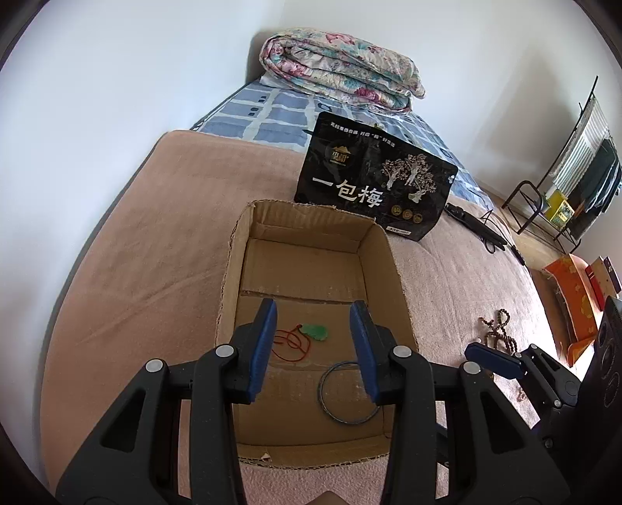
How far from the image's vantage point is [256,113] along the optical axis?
24.86 inches

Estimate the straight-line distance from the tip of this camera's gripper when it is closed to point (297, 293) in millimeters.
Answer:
141

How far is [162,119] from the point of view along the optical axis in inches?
14.12

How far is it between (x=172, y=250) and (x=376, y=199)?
297mm

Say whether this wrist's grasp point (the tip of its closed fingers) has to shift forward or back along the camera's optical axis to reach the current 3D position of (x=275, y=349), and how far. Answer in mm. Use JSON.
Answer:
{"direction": "forward", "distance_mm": 91}

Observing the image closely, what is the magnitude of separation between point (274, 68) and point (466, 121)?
141.8 cm

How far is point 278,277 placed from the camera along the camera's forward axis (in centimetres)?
27.6

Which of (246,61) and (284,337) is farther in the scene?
(246,61)

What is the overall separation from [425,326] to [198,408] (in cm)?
31.0

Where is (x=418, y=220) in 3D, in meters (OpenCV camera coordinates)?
(0.173, -0.040, 0.361)

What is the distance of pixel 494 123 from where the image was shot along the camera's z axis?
126.8 cm

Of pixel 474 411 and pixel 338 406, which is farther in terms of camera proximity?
pixel 338 406

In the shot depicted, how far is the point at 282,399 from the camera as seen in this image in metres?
0.191

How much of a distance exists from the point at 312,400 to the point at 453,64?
1809 mm

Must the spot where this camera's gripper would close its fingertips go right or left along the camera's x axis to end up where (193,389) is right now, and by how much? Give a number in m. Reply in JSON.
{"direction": "left", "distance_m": 0.036}

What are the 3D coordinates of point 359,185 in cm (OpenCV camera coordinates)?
(7.1, -8.8, 34.1)

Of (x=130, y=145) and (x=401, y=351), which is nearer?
(x=401, y=351)

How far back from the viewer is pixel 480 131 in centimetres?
135.4

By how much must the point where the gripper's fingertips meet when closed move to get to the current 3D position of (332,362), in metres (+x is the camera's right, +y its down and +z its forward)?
(0.022, 0.087, 0.096)

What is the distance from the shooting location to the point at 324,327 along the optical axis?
249mm

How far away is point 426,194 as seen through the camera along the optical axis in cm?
34.4

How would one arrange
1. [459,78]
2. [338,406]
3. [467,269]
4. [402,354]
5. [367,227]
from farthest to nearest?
[459,78] > [467,269] > [367,227] > [338,406] > [402,354]

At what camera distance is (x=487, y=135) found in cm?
136.3

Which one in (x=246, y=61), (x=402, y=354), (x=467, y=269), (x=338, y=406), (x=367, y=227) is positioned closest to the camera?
(x=402, y=354)

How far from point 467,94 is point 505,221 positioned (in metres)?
1.040

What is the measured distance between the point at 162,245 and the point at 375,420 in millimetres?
318

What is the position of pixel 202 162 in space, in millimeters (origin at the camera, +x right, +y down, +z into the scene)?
(-195, -148, 382)
